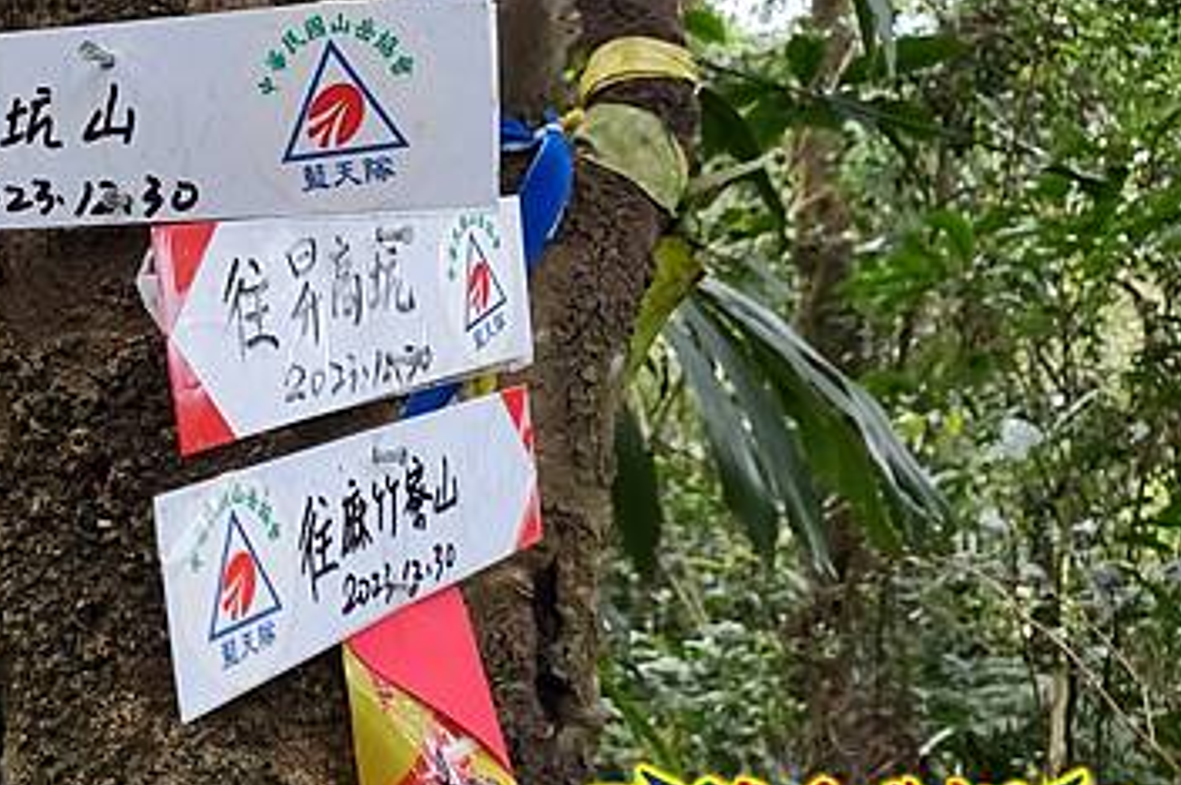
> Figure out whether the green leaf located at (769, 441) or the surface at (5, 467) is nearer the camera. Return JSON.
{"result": "surface at (5, 467)"}
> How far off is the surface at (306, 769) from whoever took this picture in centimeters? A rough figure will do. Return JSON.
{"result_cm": 120}
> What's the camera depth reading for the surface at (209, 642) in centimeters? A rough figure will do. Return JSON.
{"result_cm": 117}
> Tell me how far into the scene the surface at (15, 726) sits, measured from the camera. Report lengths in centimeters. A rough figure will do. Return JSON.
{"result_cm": 119}
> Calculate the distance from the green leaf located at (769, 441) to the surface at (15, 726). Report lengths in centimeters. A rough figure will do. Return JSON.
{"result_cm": 77}
